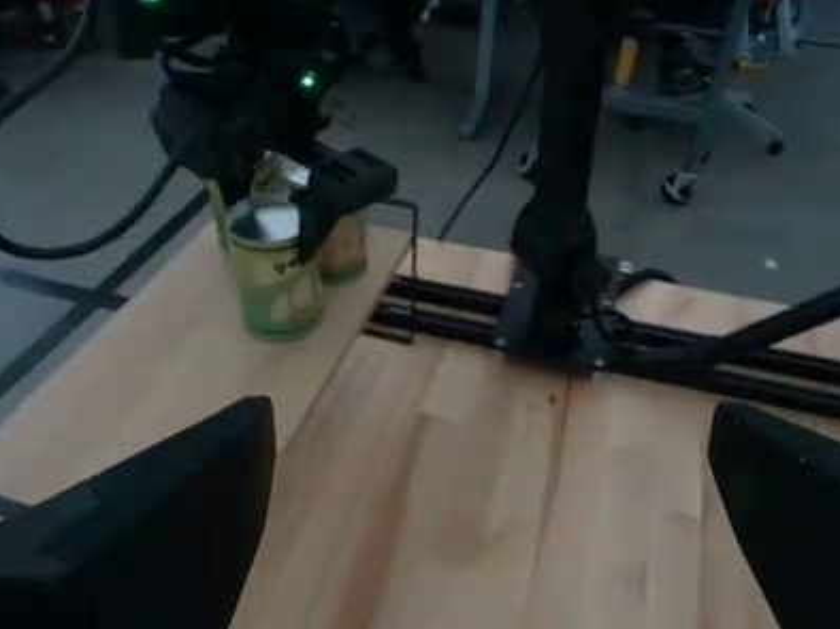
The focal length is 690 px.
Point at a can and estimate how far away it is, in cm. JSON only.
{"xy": [278, 280], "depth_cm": 52.2}
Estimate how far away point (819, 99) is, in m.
3.56
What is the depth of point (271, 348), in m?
0.55
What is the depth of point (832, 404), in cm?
72.0
